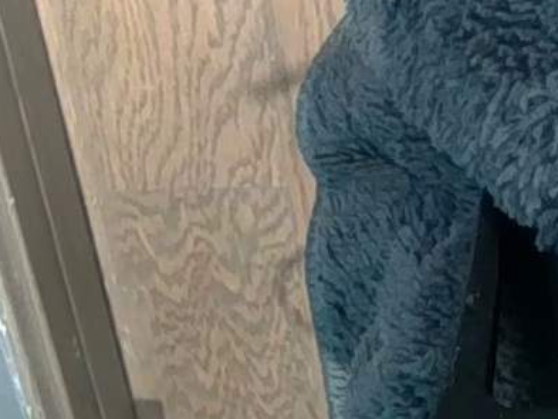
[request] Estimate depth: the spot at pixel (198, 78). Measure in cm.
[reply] around 53.6 cm
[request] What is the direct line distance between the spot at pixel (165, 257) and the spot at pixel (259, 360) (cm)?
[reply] around 8.9 cm
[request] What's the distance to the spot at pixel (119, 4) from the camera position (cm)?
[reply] around 52.7 cm
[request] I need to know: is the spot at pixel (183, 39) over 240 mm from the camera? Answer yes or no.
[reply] yes
